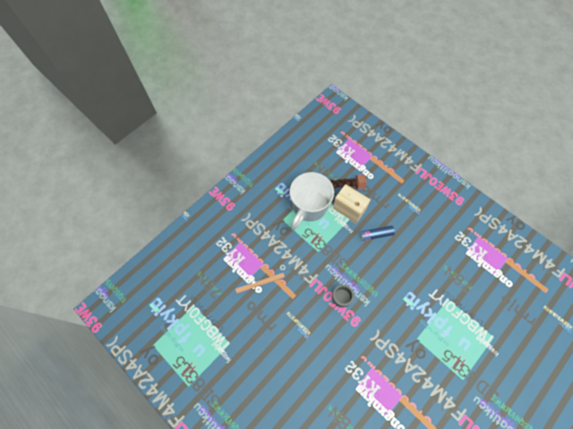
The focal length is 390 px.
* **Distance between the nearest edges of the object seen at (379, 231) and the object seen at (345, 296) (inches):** 4.2 inches
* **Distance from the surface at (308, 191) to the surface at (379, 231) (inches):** 7.0 inches
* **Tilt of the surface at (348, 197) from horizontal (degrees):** 1°
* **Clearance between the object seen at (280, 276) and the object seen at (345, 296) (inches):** 4.0 inches
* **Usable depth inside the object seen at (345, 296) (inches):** 1.0 inches
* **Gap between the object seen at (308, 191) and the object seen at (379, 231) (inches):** 3.2 inches
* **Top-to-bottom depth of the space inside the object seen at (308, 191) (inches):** 2.6 inches
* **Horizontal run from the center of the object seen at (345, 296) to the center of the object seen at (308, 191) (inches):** 8.3 inches
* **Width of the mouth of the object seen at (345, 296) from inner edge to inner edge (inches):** 1.3 inches
